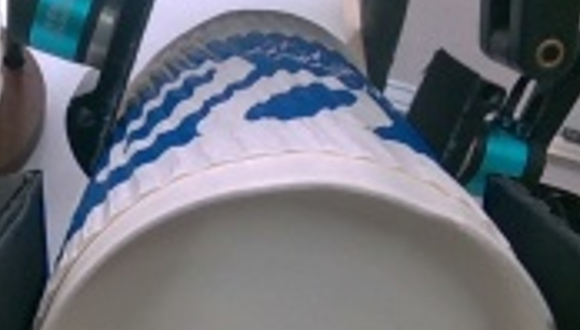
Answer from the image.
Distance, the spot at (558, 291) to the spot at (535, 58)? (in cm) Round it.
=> 5 cm
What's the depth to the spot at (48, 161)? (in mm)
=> 259 mm
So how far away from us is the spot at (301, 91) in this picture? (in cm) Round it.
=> 9 cm
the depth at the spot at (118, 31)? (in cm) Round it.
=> 12 cm
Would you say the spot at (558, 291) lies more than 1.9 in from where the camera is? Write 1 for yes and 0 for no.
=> 1
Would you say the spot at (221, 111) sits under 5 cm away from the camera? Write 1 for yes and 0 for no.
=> 0
